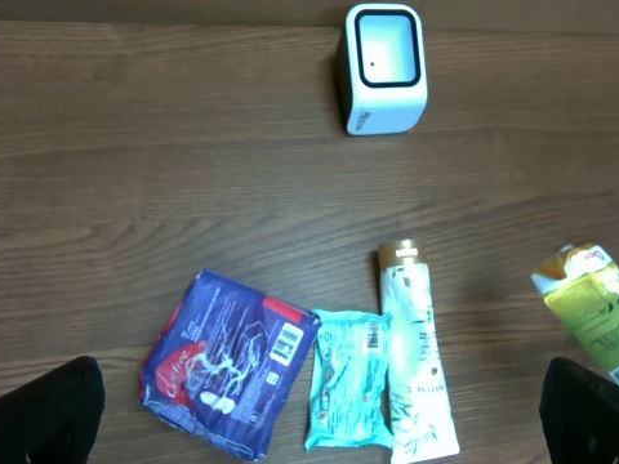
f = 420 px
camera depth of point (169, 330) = 35.3 centimeters
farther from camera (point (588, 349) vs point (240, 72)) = Point (240, 72)
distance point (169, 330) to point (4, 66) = 35.7 centimeters
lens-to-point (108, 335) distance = 39.4 centimeters
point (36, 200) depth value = 42.0 centimeters
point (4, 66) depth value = 45.9 centimeters
